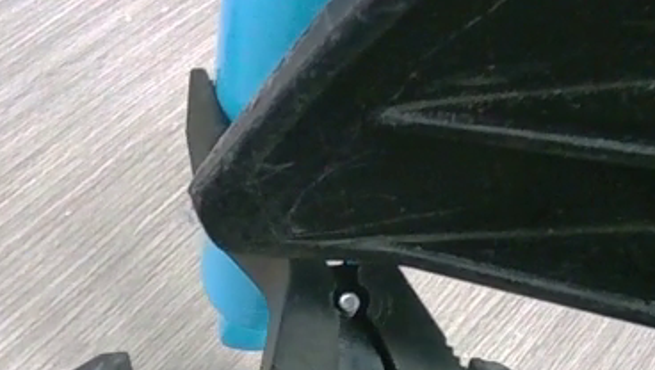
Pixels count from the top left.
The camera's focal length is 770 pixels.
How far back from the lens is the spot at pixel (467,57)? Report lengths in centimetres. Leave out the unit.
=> 8.0
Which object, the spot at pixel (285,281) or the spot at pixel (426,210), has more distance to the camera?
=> spot at pixel (285,281)
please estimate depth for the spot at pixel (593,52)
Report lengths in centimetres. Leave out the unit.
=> 7.7
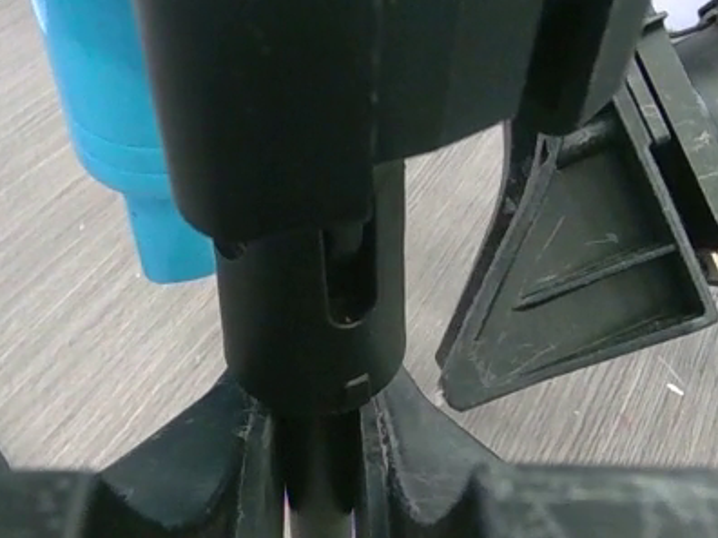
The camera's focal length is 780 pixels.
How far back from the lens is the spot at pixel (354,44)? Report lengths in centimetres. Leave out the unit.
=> 6.0
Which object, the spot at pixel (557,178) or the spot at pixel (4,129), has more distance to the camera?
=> spot at pixel (4,129)
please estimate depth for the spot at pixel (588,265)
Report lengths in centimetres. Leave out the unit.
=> 23.2
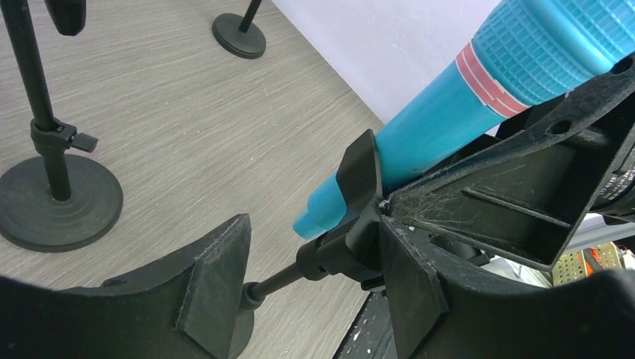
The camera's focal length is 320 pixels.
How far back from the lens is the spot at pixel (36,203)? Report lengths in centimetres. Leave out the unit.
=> 32.8
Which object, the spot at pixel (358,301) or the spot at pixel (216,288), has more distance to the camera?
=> spot at pixel (358,301)
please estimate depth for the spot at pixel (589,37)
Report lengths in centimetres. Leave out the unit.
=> 10.1
